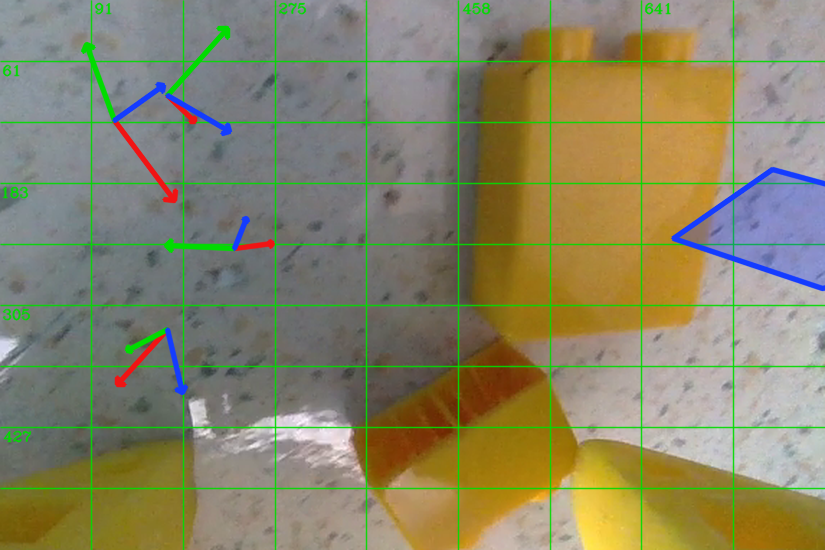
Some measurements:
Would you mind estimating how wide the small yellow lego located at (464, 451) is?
32 millimetres
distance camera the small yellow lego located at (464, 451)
86 millimetres
